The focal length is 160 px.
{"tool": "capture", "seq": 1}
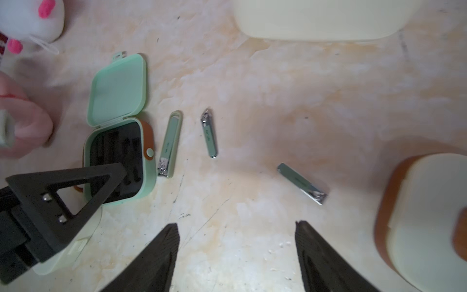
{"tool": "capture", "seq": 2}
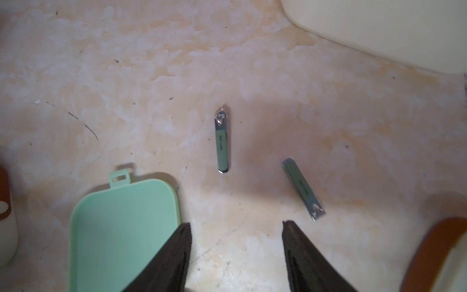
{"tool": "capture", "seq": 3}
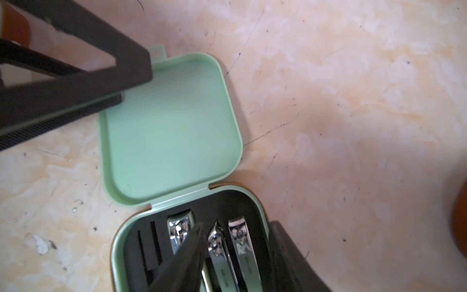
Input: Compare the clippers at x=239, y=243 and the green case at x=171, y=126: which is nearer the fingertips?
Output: The clippers
